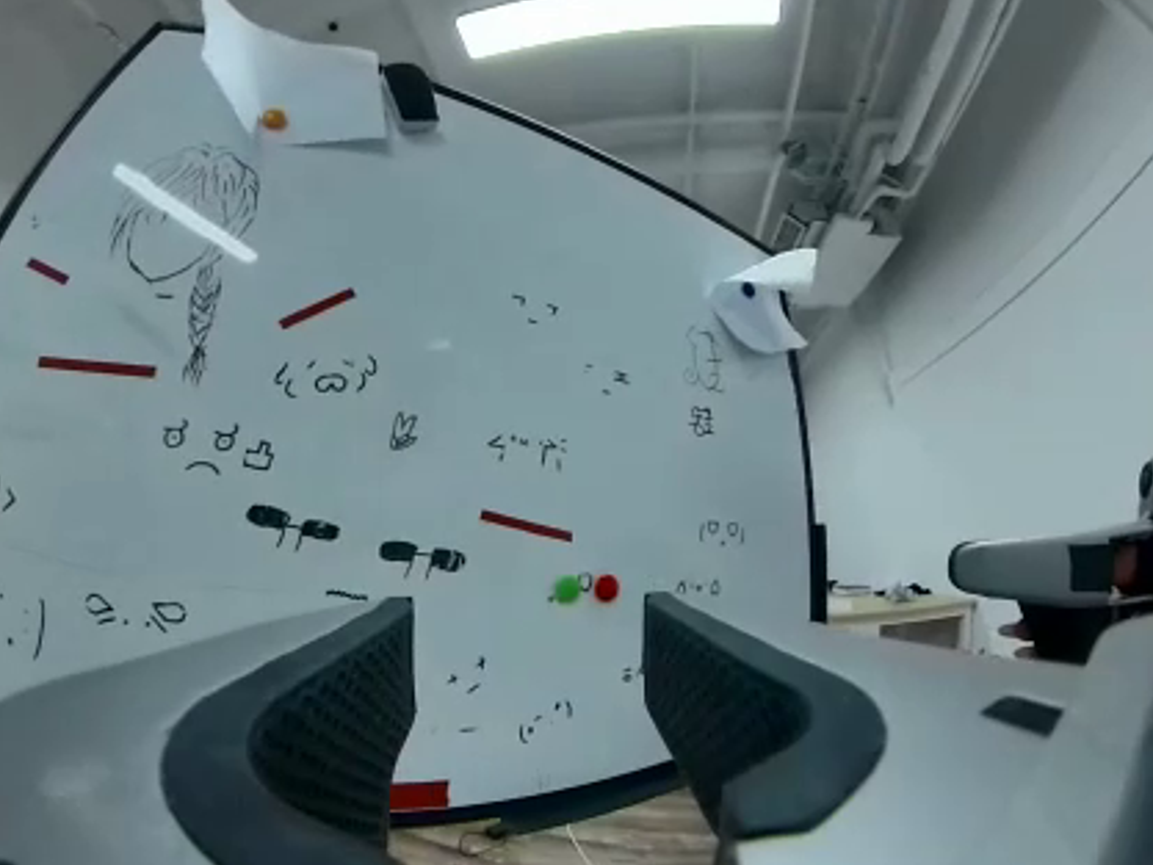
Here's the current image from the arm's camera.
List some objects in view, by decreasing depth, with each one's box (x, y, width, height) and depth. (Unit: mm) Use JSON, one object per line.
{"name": "white paper sheet", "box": [708, 249, 108, 105], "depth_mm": 700}
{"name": "black whiteboard eraser", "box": [382, 64, 58, 69], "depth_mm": 466}

